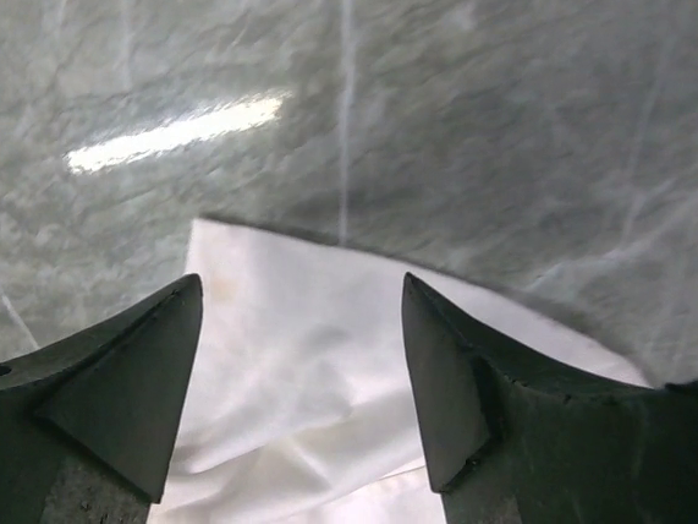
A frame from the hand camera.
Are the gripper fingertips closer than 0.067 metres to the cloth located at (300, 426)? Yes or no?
No
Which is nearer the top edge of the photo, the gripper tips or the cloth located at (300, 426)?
The gripper tips
